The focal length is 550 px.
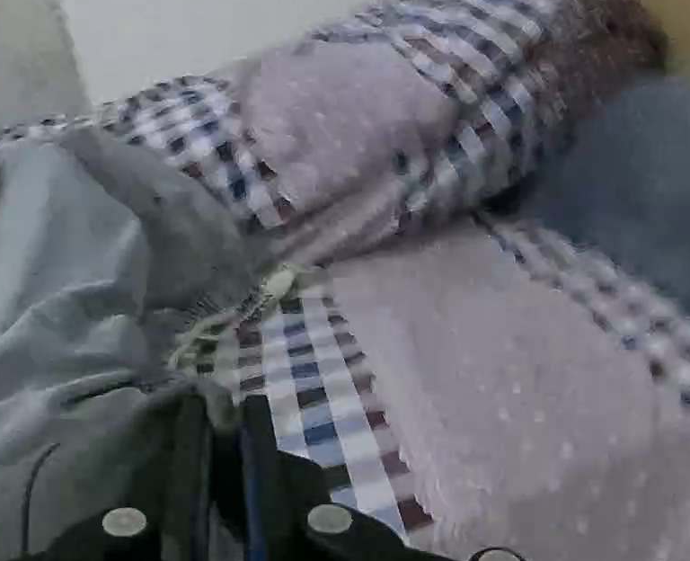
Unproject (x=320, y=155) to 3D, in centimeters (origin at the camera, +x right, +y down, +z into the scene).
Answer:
(-2.7, -14.8, 64.5)

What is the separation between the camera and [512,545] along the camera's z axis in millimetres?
284

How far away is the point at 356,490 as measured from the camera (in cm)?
33.9

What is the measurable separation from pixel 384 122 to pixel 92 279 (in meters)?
0.384

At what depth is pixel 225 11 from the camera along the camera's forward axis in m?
0.984

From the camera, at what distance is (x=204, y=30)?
988mm

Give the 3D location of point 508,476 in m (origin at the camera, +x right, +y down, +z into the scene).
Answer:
(0.110, 0.124, 0.334)

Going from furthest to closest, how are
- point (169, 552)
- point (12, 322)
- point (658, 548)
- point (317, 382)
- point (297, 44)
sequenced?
point (297, 44)
point (317, 382)
point (12, 322)
point (658, 548)
point (169, 552)

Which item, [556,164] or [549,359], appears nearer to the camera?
[549,359]

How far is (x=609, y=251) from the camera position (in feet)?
2.045

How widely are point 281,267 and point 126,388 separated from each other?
31.0cm

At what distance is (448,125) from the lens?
2.205ft

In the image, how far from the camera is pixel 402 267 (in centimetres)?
66.1

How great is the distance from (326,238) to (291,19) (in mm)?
586

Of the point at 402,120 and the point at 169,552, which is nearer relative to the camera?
the point at 169,552

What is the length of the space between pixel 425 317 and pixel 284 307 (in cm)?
15.9

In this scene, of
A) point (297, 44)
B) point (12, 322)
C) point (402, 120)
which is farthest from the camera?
point (297, 44)

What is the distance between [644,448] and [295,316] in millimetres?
367

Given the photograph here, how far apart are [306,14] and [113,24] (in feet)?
1.275

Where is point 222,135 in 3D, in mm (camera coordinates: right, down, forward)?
(-144, -175, 638)

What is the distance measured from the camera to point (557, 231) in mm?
724

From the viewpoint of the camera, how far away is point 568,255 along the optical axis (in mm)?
657

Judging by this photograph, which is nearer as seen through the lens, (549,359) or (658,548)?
(658,548)
